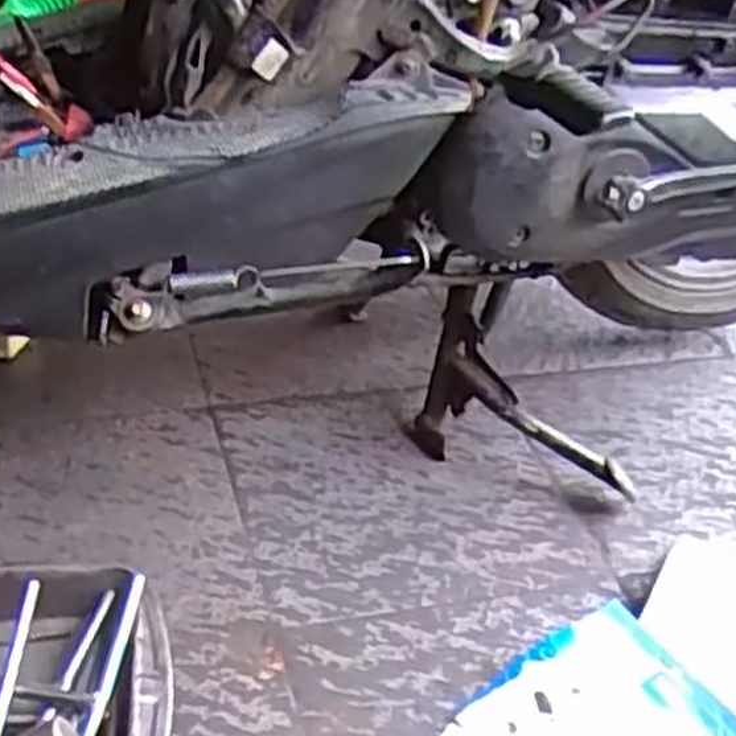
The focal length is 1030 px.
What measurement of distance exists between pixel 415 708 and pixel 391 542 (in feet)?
0.581

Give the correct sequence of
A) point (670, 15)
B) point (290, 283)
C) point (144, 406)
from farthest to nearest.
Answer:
1. point (144, 406)
2. point (670, 15)
3. point (290, 283)

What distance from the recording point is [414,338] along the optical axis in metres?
1.152

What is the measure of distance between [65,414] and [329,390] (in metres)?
0.264

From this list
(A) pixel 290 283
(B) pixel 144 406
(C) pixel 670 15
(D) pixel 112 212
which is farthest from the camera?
(B) pixel 144 406

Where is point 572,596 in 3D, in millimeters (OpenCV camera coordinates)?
(169, 189, 855)

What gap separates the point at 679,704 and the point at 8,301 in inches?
21.69

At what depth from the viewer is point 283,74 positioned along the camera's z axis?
0.716 meters

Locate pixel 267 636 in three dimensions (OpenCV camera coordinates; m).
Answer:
(-0.078, 0.210, 0.794)

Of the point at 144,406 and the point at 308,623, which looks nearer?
the point at 308,623

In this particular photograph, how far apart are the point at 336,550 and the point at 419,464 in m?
0.141

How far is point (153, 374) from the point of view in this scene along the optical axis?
1.073 m

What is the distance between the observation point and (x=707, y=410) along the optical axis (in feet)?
3.525

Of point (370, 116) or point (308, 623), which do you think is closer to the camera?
point (370, 116)

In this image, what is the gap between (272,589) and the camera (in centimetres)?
82.8

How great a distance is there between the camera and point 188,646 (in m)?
0.767

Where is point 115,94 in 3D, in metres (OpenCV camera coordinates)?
(-0.208, -0.224, 0.860)

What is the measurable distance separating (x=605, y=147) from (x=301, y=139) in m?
0.253

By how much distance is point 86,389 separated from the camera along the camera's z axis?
1024mm

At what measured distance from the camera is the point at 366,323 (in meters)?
1.166

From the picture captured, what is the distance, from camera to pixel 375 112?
70.5 cm

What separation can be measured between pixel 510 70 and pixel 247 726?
49.1 cm

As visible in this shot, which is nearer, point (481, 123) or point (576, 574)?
point (481, 123)
